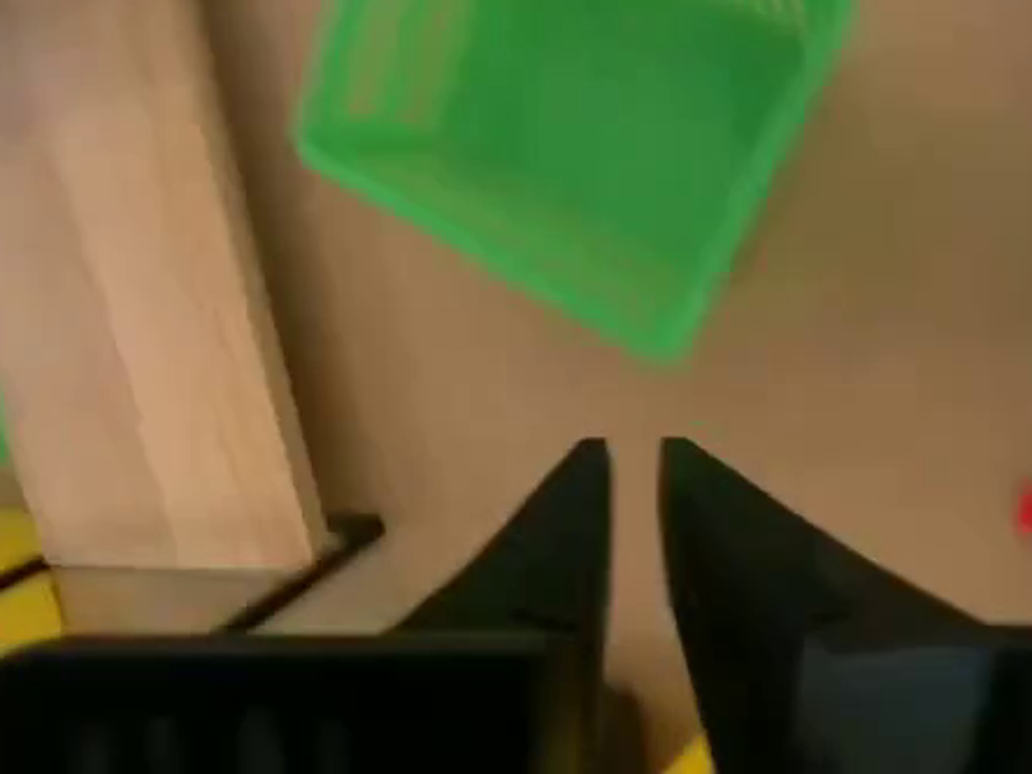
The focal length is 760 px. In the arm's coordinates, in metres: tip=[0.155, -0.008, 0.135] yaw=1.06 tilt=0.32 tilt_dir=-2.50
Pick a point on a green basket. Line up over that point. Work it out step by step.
Green basket: at (568, 80)
Where the gripper would land: (748, 312)
Offset right in the image ≈ -0.064 m
Offset up in the image ≈ 0.077 m
Image right, in the arm's axes = (cos(yaw), sin(yaw)) = (cos(1.06), sin(1.06)) = (0.489, 0.872)
Image up, in the arm's axes = (-sin(yaw), cos(yaw)) = (-0.872, 0.489)
Move = offset right × image right + offset up × image up = -0.064 × (0.489, 0.872) + 0.077 × (-0.872, 0.489) = (-0.098, -0.018) m
Goal = tip + move = (0.155, -0.008) + (-0.098, -0.018) = (0.057, -0.026) m
Distance to move = √((-0.098)² + (-0.018)²) = 0.100 m
Lined up to begin with (within 0.02 m)? 0.100 ≥ 0.02, so no
